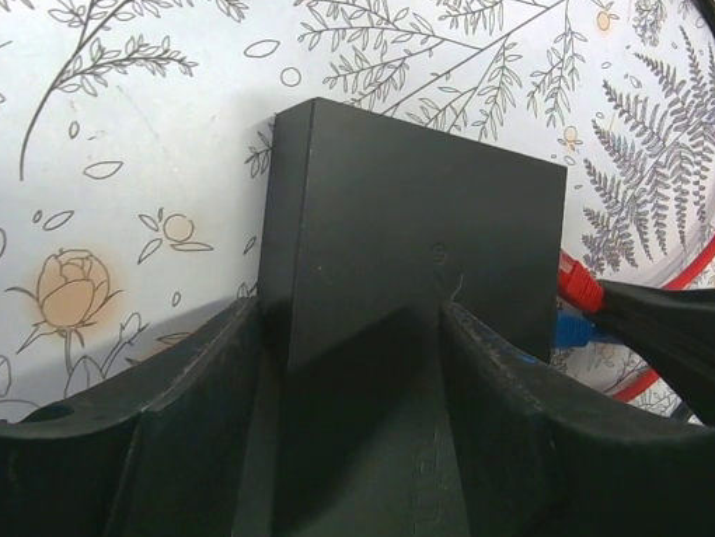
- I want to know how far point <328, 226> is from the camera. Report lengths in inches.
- 5.5 in
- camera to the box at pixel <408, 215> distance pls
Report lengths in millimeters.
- 154 mm
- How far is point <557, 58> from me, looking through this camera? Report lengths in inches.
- 8.7 in
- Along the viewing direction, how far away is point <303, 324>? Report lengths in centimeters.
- 13.7 cm
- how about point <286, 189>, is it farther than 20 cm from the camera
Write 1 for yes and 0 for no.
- 0
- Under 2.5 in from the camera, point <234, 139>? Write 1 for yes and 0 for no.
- 0
